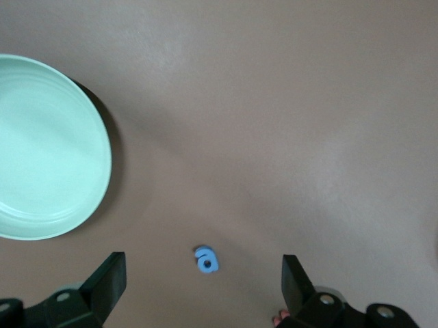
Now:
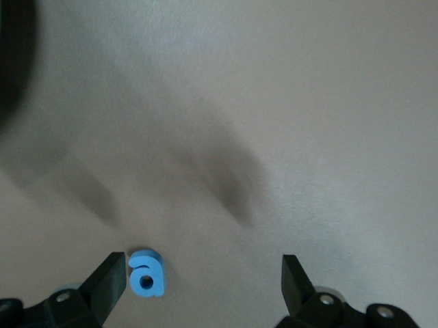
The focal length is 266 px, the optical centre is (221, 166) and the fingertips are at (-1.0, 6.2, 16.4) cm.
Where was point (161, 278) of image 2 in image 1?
[215, 260]
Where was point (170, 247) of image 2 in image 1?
[216, 241]
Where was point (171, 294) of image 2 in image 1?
[223, 268]
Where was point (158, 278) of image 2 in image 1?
[213, 260]
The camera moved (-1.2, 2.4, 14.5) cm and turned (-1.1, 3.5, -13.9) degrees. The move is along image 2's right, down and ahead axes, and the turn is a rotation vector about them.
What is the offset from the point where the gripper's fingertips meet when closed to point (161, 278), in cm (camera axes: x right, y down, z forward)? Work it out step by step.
In image 1: (215, 260)
Lens distortion: small
With the camera's turn undone = (215, 260) rotated by (1.1, -3.5, 13.9) degrees = (177, 249)
Parallax in y = 249 - 278 = -29 px
Pixels from centre = 249 - 166 = 83 px
Depth = (focal length * move down - pixels from centre * move ahead) / parallax = (266 * 2.4 - 83 * 14.5) / (-29) = (638.4 - 1203.5) / (-29) = -565.1 / (-29) = 19.5 cm
Right of the camera = (x - centre x) * depth / focal length = (161 - 221) * 19.5 / 266 = -4.4 cm
Down from the camera = (y - centre y) * depth / focal length = (278 - 166) * 19.5 / 266 = 8.2 cm
From the fingertips = (right, down, depth) - fingertips = (-4.4, 8.2, 19.5) - (-1.0, 6.2, 16.4) = (-3.4, 2.0, 3.1) cm
Is that point where the fingertips would close? no
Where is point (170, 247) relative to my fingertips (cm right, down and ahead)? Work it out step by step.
In image 1: (216, 241)
Lens distortion: small
With the camera's turn undone = (216, 241) rotated by (1.1, -3.5, 13.9) degrees = (183, 231)
Parallax in y = 231 - 247 = -16 px
Pixels from centre = 231 - 166 = 65 px
Depth = (focal length * move down - pixels from centre * move ahead) / parallax = (266 * 2.4 - 65 * 14.5) / (-16) = (638.4 - 942.5) / (-16) = -304.1 / (-16) = 19.0 cm
Right of the camera = (x - centre x) * depth / focal length = (170 - 221) * 19.0 / 266 = -3.6 cm
Down from the camera = (y - centre y) * depth / focal length = (247 - 166) * 19.0 / 266 = 5.8 cm
From the fingertips = (right, down, depth) - fingertips = (-3.6, 5.8, 19.0) - (-1.0, 6.2, 16.4) = (-2.6, -0.4, 2.6) cm
Is that point where the fingertips would close? no
